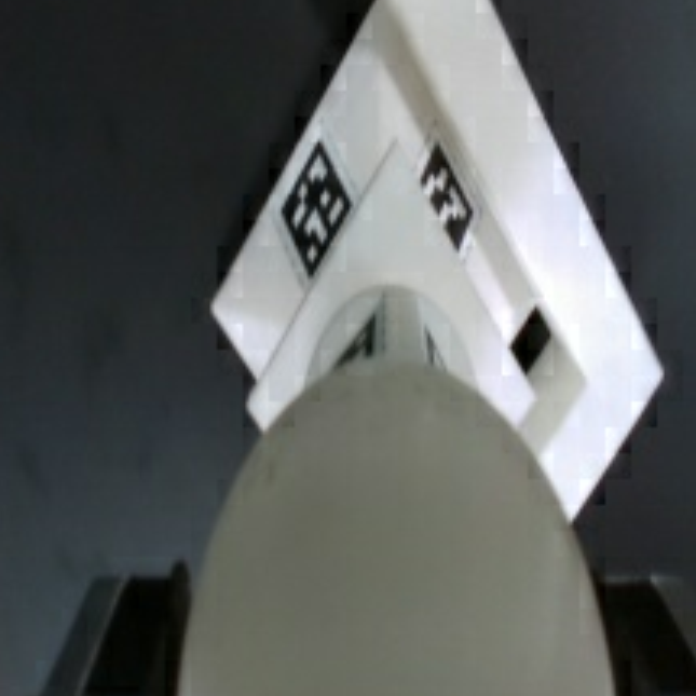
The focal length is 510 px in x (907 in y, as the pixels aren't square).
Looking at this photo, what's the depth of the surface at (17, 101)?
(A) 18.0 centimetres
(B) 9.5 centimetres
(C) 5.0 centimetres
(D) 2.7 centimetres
(A)
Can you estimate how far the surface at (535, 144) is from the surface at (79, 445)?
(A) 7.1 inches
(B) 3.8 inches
(A)
